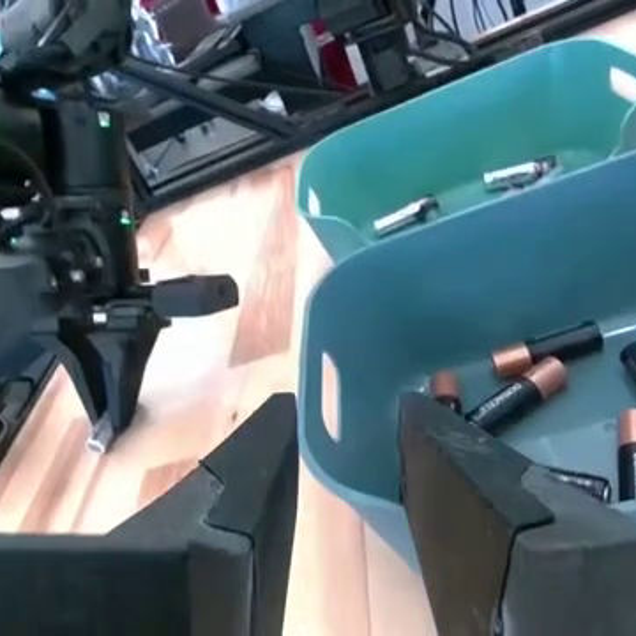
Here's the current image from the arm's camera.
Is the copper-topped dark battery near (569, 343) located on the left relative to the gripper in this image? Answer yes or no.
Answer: no
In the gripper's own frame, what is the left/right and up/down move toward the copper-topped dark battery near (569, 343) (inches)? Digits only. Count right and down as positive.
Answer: 4.6, 1.7
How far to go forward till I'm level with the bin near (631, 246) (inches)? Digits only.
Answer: 6.0
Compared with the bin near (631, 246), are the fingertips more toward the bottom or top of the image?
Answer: bottom
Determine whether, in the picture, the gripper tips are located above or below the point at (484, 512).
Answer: above
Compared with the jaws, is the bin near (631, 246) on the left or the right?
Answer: right
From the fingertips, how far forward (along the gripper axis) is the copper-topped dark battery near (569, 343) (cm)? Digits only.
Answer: 14.6
